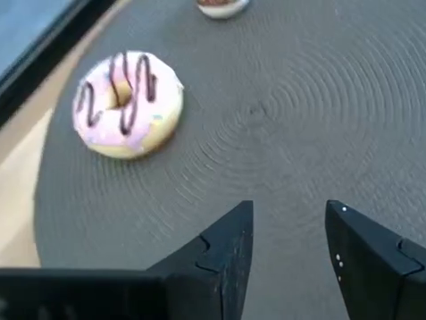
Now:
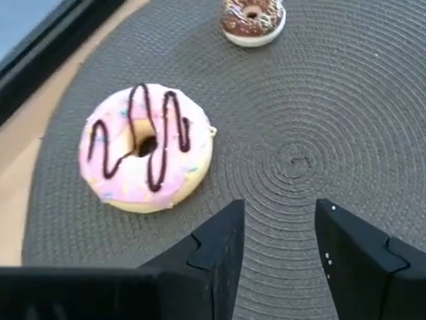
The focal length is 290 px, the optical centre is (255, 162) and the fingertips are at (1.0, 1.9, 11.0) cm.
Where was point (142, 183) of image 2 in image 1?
[116, 129]
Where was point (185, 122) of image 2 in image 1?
[153, 78]
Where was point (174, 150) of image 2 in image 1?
[143, 102]
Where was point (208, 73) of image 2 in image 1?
[185, 44]
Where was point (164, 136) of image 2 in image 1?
[136, 91]
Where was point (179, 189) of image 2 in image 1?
[148, 133]
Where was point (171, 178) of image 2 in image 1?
[139, 124]
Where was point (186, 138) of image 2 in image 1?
[152, 91]
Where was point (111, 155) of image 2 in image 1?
[94, 108]
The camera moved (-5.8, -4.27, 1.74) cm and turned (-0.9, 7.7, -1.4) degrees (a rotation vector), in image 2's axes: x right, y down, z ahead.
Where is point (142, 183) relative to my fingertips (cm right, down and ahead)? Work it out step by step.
In image 1: (116, 129)
Lens distortion: small
Without the rotation = (116, 129) rotated by (0.9, -7.7, 1.4) degrees = (65, 117)
Shift in x = 65 - 142 = -77 px
Pixels from centre = 65 - 255 = -190 px
Depth = (focal length × move right - pixels from centre × move ahead) / shift = (290 × (-5.8) - (-190) × 1.74) / (-77) = (-1682 - (-330.6)) / (-77) = -1351.4 / (-77) = 17.6 cm
Right of the camera = (x - centre x) × depth / focal length = (142 - 255) × 17.6 / 290 = -6.9 cm
Down from the camera = (y - centre y) × depth / focal length = (183 - 162) × 17.6 / 290 = 1.3 cm
Offset = (right, down, depth) - fingertips = (-6.9, 1.3, 17.6) - (1.0, 1.9, 11.0) = (-7.9, -0.6, 6.6) cm
Would closing now pinch that exact spot? no
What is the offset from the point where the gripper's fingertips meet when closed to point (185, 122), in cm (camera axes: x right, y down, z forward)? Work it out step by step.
In image 1: (153, 78)
Lens distortion: small
Without the rotation = (153, 78) rotated by (0.9, -7.7, 1.4) degrees = (108, 65)
Shift in x = 108 - 185 = -77 px
Pixels from centre = 108 - 255 = -147 px
Depth = (focal length × move right - pixels from centre × move ahead) / shift = (290 × (-5.8) - (-147) × 1.74) / (-77) = (-1682 - (-255.78)) / (-77) = -1426.22 / (-77) = 18.5 cm
Right of the camera = (x - centre x) × depth / focal length = (185 - 255) × 18.5 / 290 = -4.5 cm
Down from the camera = (y - centre y) × depth / focal length = (122 - 162) × 18.5 / 290 = -2.6 cm
Offset = (right, down, depth) - fingertips = (-4.5, -2.6, 18.5) - (1.0, 1.9, 11.0) = (-5.5, -4.5, 7.5) cm
Would closing now pinch that exact spot? no
